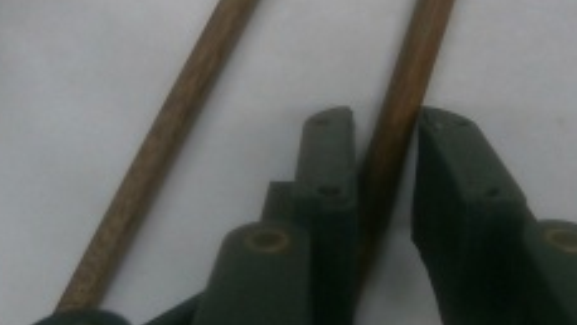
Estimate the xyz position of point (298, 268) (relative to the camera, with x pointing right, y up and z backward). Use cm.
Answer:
(0.1, -1.2, -6.2)

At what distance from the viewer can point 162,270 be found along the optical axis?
118 millimetres

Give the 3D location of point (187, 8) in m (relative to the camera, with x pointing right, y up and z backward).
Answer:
(-0.020, 0.030, -0.107)

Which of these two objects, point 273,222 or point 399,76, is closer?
point 273,222

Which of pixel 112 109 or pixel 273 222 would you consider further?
pixel 112 109

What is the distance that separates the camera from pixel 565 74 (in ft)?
0.336

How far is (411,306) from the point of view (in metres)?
0.115

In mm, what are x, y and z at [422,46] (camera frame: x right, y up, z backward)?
(26, 23, -104)

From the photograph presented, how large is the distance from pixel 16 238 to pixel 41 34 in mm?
43

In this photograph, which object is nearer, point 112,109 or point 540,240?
point 540,240

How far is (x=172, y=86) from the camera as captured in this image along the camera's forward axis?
110 millimetres

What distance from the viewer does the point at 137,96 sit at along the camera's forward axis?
4.38 inches

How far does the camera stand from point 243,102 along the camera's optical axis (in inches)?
4.31

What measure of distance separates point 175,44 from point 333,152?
1.82 inches

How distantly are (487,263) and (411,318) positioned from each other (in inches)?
1.91

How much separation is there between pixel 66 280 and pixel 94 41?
5.0 centimetres

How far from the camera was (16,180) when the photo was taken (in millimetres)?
117

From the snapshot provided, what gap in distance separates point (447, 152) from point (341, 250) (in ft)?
0.074

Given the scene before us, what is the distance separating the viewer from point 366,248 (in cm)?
11.0

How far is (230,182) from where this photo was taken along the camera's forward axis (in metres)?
0.113

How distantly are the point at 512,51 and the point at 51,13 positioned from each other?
0.298ft
